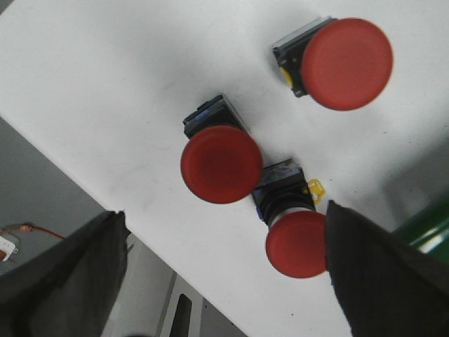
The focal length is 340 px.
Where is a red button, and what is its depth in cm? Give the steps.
Location: (348, 56)
Edge pixels: (347, 18), (347, 109)
Apparent size = 109 − 18 = 91 px
Physical size ≈ 3.7 cm
Depth = focal length × physical size ÷ apparent size = 340 × 3.7 ÷ 91 = 13.8 cm
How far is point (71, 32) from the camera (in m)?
0.205
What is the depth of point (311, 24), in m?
0.200
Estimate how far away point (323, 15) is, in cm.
20.9
